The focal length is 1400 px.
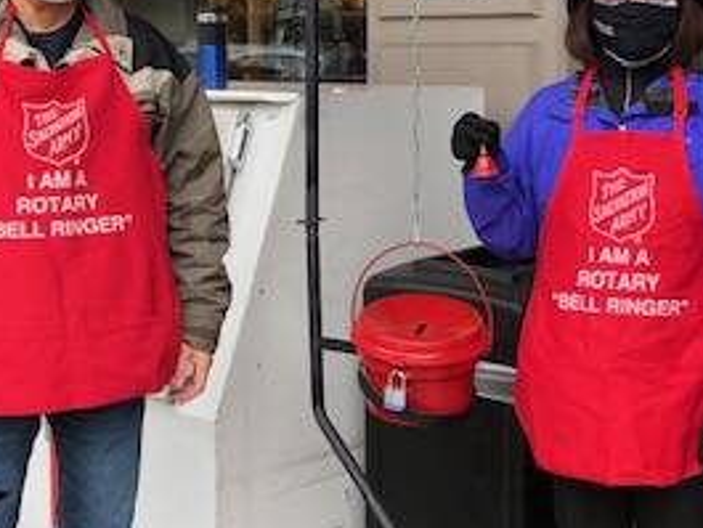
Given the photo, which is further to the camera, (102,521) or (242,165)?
(242,165)

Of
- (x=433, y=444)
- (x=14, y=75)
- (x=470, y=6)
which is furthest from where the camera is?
(x=470, y=6)

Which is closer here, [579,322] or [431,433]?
[579,322]

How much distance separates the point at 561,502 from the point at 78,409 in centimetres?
95

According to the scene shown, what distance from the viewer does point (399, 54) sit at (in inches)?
174

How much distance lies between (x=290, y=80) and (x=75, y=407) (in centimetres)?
280

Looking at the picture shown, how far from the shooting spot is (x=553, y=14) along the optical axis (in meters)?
3.96

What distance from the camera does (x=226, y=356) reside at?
10.8 ft

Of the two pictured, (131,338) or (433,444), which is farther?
(433,444)

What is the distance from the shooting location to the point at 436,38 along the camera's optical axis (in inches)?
168

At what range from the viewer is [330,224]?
3.52m

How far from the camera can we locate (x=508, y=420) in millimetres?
3122

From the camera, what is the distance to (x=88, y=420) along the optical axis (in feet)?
8.94

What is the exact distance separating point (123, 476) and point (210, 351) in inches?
11.6

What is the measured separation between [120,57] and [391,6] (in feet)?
6.24

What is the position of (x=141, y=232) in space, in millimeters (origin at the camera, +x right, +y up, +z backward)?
(-392, 61, -2634)

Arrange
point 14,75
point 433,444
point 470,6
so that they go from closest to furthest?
point 14,75
point 433,444
point 470,6

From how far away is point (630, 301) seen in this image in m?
2.58

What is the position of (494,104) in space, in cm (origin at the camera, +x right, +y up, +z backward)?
(42, 47, -410)

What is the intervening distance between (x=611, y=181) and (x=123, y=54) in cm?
95

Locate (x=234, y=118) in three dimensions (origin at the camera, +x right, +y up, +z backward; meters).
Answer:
(-0.30, 0.38, -3.59)

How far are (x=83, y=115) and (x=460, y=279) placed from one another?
102 centimetres

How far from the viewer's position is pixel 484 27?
13.5 ft
